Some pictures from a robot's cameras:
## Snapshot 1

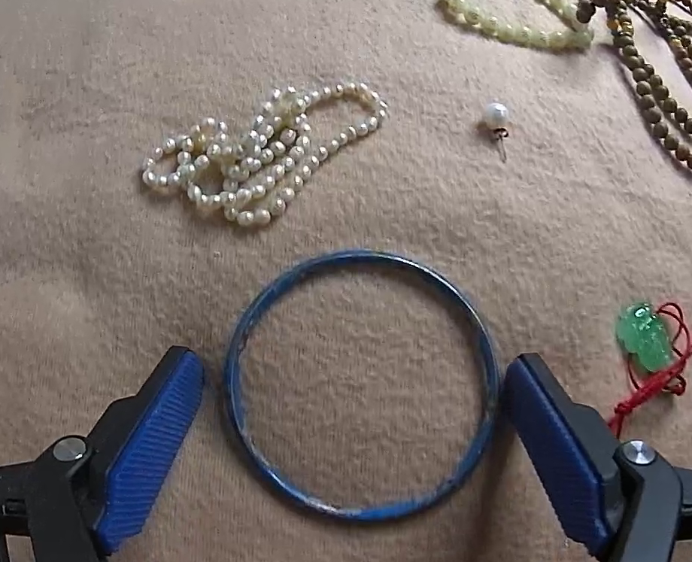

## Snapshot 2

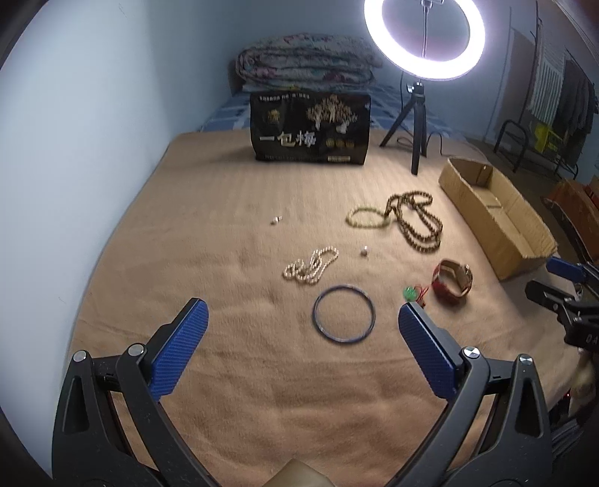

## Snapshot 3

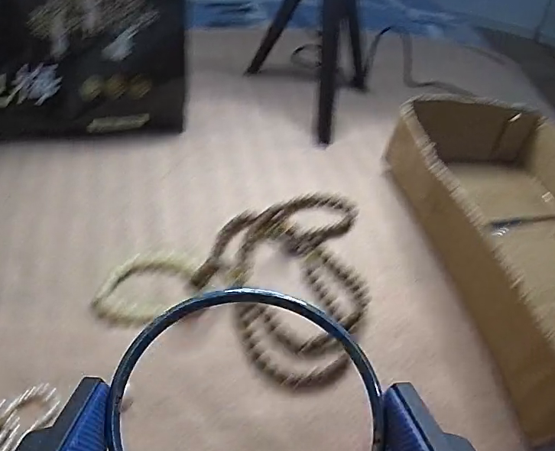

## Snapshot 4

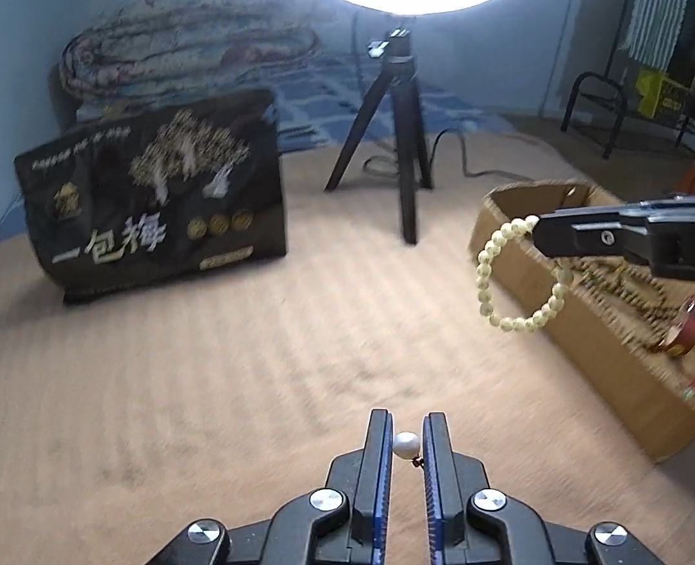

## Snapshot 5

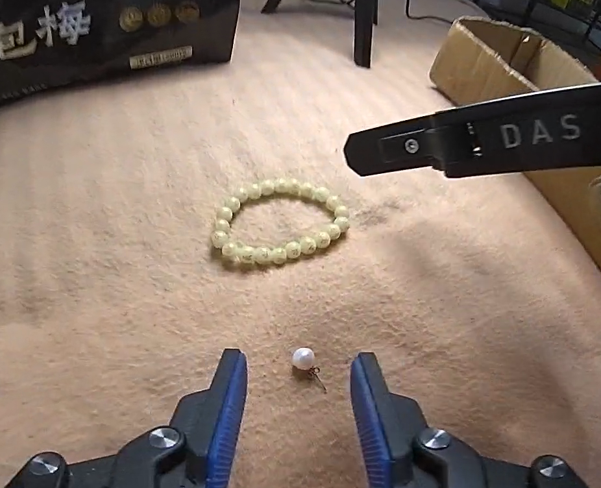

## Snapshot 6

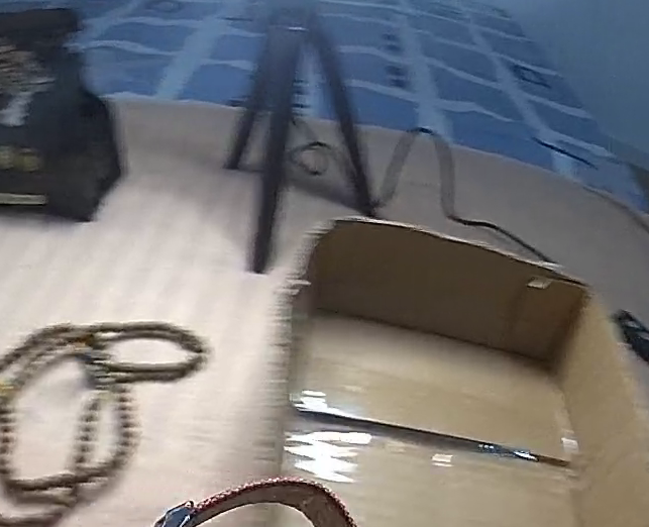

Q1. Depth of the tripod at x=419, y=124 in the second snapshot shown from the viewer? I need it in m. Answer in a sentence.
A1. It's about 0.40 m away.

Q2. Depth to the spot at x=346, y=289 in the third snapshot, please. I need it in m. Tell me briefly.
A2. Depth: 0.29 m.

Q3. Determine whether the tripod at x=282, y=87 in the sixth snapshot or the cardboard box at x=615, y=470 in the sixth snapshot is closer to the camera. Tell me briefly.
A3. Should be the cardboard box.

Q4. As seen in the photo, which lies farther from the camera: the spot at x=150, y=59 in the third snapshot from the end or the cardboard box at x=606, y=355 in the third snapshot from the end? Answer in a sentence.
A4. The spot at x=150, y=59 in the third snapshot from the end is further.

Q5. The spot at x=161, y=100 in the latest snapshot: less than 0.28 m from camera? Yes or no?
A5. no

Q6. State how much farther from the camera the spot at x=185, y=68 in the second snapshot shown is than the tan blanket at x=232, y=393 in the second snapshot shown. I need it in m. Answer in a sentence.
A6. The spot at x=185, y=68 in the second snapshot shown sits 0.32 m further back.

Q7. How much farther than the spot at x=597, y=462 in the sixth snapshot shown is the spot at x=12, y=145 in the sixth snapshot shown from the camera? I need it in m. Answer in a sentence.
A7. That's about 0.09 m.

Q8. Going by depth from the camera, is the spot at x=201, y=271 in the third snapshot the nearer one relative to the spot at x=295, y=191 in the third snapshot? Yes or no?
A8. yes

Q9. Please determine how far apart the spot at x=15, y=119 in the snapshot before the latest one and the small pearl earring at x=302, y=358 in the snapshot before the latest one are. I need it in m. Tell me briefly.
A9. 0.24 m or so.

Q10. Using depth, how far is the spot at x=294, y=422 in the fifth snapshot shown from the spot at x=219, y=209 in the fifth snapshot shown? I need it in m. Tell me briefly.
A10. Around 0.10 m, point to point.

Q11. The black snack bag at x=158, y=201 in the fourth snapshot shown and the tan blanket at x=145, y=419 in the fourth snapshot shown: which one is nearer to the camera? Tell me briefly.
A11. Should be the tan blanket.

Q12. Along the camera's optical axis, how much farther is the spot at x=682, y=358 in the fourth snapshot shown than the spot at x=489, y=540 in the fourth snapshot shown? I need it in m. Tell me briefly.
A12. 0.19 m more distance.

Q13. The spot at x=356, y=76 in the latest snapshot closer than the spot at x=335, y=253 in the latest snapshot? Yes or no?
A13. no

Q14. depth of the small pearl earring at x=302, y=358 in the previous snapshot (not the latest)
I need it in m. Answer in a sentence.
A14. The depth is 0.15 m.

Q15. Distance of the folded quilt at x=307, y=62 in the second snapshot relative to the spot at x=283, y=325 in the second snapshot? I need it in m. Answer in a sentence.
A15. The distance is about 1.15 m.

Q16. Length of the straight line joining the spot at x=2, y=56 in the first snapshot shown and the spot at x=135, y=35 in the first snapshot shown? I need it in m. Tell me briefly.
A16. About 0.06 m.

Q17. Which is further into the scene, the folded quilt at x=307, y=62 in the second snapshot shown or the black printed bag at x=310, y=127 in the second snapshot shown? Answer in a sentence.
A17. The farther one is the folded quilt.

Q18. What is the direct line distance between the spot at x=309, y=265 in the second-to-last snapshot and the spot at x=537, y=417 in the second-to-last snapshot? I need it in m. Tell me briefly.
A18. approx 0.13 m

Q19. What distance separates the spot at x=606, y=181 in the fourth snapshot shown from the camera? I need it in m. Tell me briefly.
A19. Roughly 1.31 m.

